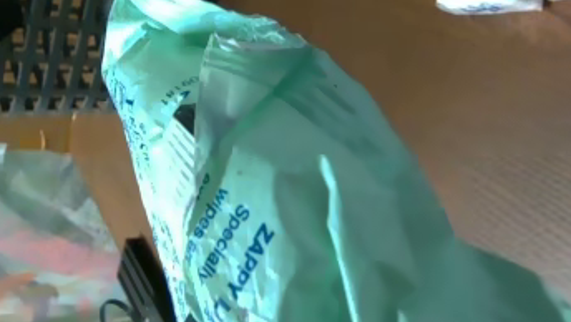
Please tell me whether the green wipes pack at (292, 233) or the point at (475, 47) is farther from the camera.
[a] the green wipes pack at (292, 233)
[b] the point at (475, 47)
b
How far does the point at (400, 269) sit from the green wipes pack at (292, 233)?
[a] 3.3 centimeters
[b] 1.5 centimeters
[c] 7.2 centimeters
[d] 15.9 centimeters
b
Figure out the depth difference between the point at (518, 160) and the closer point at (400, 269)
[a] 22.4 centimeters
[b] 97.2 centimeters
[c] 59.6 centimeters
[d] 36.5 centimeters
a
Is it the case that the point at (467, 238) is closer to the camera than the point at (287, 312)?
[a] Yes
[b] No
b
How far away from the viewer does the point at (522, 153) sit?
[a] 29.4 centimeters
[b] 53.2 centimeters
a
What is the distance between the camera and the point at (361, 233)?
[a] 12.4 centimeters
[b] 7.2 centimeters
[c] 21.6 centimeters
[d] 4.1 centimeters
b
